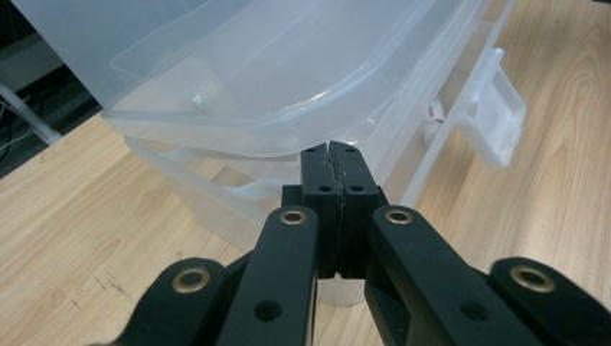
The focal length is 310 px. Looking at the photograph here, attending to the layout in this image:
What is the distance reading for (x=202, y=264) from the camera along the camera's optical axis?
63 mm

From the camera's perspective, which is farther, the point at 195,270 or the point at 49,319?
the point at 49,319

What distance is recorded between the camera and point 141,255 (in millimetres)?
256

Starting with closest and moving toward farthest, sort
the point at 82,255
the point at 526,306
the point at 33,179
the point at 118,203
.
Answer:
the point at 526,306 < the point at 82,255 < the point at 118,203 < the point at 33,179

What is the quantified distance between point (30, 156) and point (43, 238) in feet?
4.782

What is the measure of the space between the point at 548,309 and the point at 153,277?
25.5cm

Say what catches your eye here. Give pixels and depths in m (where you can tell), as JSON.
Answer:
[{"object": "latch", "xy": [497, 120], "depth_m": 0.219}, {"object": "lid", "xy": [288, 80]}]

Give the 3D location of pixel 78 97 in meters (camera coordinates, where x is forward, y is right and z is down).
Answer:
(1.630, -1.188, -0.396)

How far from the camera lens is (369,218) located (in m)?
0.086

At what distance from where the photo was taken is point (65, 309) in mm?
235

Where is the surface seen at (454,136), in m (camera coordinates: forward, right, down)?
(0.298, 0.144, -0.035)

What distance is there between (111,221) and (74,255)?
0.127 feet

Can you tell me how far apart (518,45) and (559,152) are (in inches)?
7.01

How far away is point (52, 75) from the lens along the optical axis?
167.4 cm

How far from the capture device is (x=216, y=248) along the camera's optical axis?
0.828 ft

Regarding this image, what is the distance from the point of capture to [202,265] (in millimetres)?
63

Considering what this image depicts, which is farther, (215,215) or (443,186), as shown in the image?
(443,186)

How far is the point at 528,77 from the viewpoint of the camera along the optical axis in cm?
34.0
